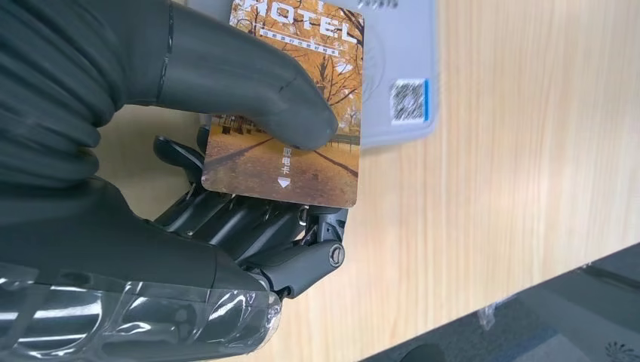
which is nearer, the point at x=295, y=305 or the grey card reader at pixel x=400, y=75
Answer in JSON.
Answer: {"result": "grey card reader at pixel x=400, y=75"}
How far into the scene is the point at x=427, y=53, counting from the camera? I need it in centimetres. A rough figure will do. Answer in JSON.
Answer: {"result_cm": 17}
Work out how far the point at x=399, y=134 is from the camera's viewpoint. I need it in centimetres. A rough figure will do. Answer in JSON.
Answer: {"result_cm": 19}
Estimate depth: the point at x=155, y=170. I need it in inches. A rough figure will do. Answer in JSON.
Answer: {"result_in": 6}
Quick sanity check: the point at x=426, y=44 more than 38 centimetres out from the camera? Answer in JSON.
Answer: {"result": false}
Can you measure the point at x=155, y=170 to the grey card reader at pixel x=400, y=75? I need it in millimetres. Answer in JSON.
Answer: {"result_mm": 135}
